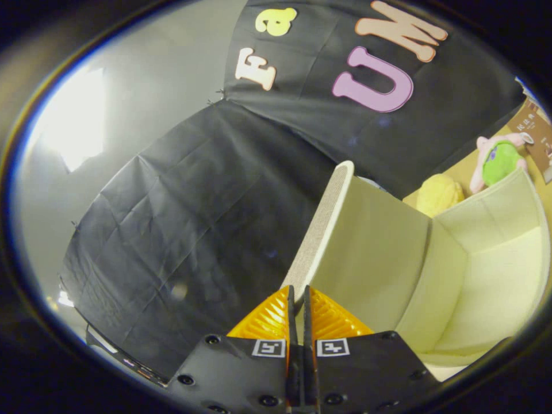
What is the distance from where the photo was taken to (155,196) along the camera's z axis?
72.6cm

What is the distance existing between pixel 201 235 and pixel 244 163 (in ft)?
1.36

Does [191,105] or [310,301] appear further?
[191,105]

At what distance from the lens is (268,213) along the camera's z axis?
2.431ft

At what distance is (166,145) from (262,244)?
2.623 feet

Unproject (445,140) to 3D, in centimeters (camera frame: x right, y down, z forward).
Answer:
(68.7, -33.8, 49.7)

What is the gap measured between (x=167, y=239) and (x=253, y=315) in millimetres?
695

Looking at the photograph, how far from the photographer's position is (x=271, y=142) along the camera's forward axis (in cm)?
92.4

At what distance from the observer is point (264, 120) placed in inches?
39.42

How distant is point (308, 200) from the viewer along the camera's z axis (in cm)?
78.3

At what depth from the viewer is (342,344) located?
0.184 feet

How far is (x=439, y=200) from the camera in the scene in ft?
1.23

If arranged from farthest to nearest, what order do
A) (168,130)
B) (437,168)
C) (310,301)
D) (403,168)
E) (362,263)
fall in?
(168,130) → (403,168) → (437,168) → (362,263) → (310,301)

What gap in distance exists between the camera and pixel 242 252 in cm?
66.0

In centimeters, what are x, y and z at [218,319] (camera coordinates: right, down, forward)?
(-21.9, 44.1, 52.6)

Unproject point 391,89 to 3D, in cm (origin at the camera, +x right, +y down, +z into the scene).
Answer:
(44.2, -56.2, 51.1)

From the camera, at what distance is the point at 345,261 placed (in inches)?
6.25

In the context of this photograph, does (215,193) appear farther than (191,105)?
No

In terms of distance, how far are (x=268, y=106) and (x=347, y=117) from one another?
470 mm

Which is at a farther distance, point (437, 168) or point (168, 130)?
point (168, 130)

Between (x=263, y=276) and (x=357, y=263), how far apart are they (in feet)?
1.73

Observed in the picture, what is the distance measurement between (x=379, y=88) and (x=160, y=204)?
42.40 inches

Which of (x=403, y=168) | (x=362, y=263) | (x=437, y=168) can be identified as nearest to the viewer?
(x=362, y=263)
